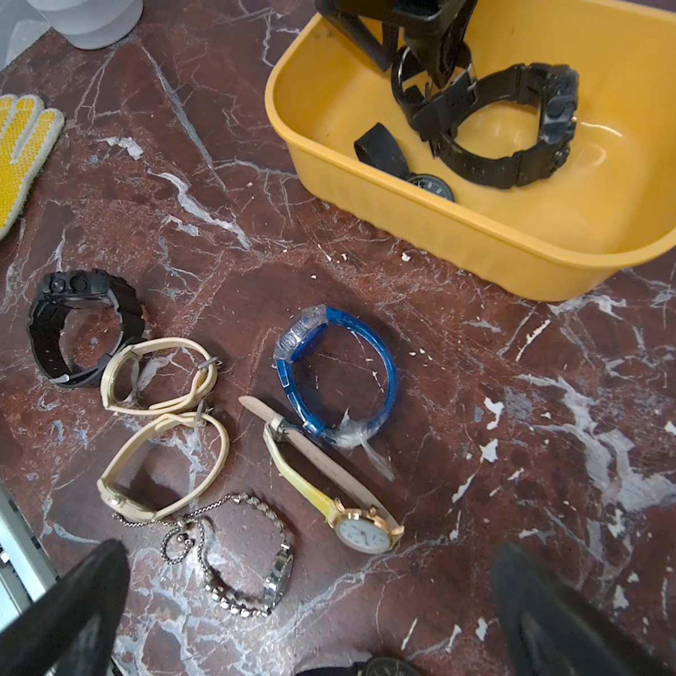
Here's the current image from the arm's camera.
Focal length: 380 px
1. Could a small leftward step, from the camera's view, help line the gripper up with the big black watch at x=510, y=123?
no
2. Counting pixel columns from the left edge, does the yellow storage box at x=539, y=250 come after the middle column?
yes
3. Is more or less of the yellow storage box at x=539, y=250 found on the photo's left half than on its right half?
less
